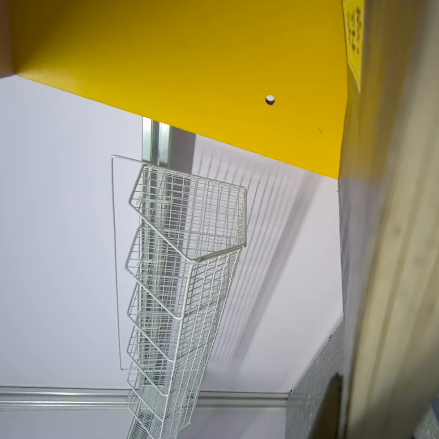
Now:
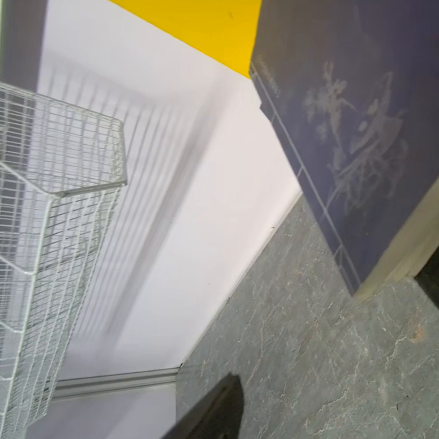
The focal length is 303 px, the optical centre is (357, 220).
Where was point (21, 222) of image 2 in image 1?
[180, 268]
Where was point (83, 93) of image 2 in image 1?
[221, 168]
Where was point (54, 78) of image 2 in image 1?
[202, 159]
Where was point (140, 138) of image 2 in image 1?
[259, 198]
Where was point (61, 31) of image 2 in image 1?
hidden
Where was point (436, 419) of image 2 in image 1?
out of view
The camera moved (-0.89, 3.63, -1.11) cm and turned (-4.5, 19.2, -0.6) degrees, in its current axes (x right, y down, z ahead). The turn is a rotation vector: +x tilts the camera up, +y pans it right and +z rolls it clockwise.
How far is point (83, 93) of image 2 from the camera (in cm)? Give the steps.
Same point in image 1: (221, 168)
Lens distortion: small, but non-square pixels can throw off triangulation
Depth ≈ 36.6 cm
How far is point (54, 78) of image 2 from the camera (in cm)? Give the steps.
Same point in image 1: (202, 159)
Lens distortion: small, but non-square pixels can throw off triangulation
Depth ≈ 34.5 cm
